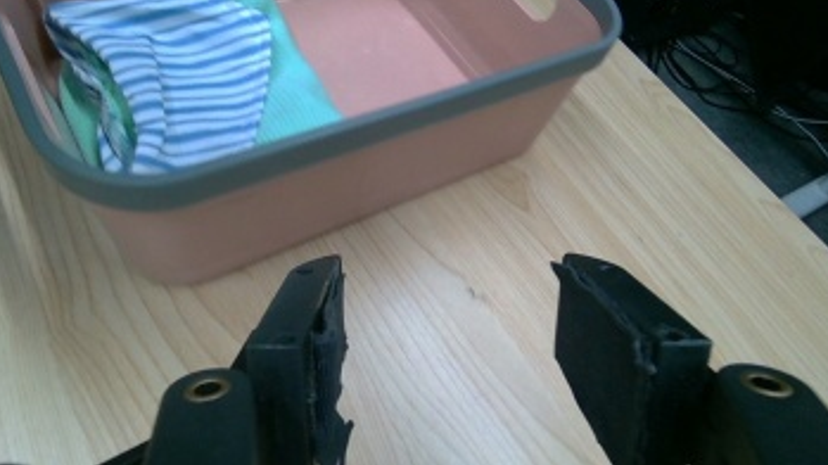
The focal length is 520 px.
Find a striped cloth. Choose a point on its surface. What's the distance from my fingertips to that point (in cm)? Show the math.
Where the fingertips would meet: pixel (447, 288), depth ≈ 11.2 cm
Striped cloth: pixel (164, 51), depth ≈ 26.6 cm
Ahead = object depth − fingertip depth = 26.6 − 11.2 = 15.4 cm
Right of the fingertips ≈ -13.5 cm
Down from the fingertips ≈ -11.4 cm
Straight-line distance = √(ahead² + right² + down²) = √(15.4² + (-13.5)² + (-11.4)²) = 23.4 cm
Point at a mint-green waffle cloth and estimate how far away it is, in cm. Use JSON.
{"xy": [302, 110], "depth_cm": 26.6}
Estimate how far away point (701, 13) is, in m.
1.641
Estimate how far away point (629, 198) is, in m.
0.329
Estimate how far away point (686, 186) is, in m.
0.347
